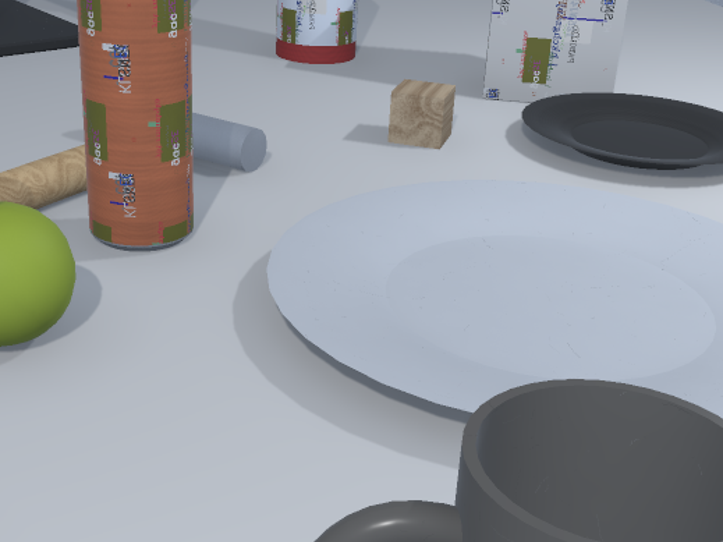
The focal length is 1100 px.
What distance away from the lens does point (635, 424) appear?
10.28 inches

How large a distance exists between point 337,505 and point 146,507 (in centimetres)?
6.4

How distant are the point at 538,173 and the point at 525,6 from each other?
177 mm

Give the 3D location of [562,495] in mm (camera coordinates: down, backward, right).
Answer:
(56, -272, 50)

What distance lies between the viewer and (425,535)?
0.230 meters

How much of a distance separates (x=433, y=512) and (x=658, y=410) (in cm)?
6.3

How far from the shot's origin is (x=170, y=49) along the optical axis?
1.672 feet

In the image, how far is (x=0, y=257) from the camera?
1.380 ft

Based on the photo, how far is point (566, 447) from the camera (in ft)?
0.874

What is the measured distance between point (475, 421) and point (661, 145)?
1.780ft

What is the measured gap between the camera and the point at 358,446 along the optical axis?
40.1 centimetres

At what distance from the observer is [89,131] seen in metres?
0.527

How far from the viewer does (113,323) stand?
1.562 ft

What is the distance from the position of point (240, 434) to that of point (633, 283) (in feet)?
0.746

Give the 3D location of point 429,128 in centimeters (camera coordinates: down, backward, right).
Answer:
(-9.3, -71.9, 4.4)

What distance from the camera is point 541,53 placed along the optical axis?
2.688 feet

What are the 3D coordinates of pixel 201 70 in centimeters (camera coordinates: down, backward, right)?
(-16.0, -87.3, -12.8)

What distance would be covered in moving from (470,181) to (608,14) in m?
0.252
